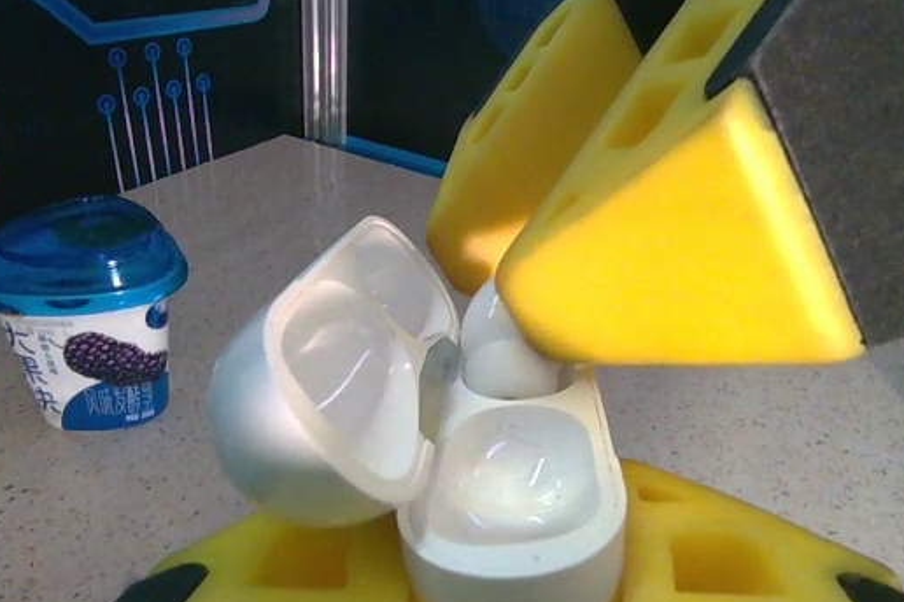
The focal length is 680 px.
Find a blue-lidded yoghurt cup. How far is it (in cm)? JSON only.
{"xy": [76, 310], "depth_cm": 32.8}
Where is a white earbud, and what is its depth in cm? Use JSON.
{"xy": [501, 354], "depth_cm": 8.5}
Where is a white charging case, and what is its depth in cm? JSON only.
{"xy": [510, 529], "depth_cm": 5.8}
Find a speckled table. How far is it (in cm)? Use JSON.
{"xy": [55, 529], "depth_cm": 32.2}
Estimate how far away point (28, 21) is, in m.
0.534
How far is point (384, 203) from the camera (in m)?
0.689
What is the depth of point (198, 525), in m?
0.333
